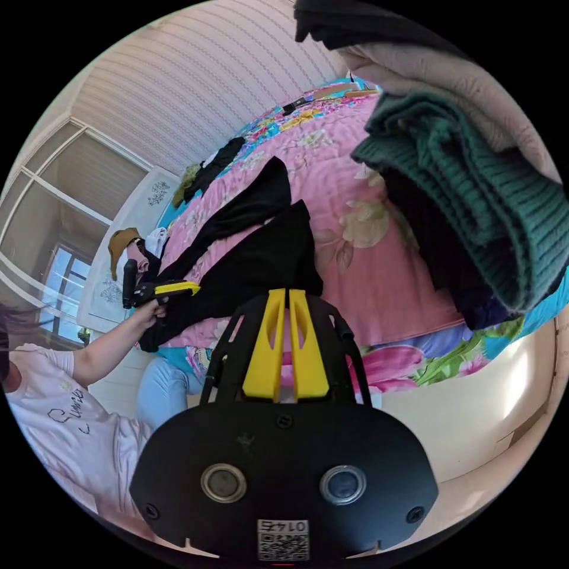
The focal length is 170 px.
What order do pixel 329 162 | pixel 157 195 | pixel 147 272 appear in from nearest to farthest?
pixel 329 162 → pixel 147 272 → pixel 157 195

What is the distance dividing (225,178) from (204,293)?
503 millimetres

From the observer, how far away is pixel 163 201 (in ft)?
4.282

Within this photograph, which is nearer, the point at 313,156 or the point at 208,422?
the point at 208,422

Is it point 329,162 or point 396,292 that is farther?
point 329,162

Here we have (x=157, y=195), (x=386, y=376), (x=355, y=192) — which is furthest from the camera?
(x=157, y=195)

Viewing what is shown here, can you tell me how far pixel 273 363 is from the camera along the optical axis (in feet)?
0.227

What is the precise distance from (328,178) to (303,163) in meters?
0.112

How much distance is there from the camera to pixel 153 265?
26.93 inches

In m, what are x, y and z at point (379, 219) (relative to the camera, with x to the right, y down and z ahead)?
(0.126, -0.092, 0.184)

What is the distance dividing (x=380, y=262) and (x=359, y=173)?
0.576 feet

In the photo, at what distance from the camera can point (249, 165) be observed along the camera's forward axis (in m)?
0.477

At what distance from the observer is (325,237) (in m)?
0.226

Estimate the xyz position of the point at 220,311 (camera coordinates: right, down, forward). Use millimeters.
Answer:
(-114, 38, 292)

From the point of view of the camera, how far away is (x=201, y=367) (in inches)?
12.45

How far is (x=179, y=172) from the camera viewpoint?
55.75 inches

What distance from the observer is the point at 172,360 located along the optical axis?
455 mm

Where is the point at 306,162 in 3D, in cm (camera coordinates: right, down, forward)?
(5.6, -29.9, 31.9)

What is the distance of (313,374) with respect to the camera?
64 mm

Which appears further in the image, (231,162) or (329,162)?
(231,162)

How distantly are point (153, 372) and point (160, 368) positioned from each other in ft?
0.094

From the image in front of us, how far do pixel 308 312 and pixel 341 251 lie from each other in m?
0.142

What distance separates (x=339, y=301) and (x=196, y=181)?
1.182 meters
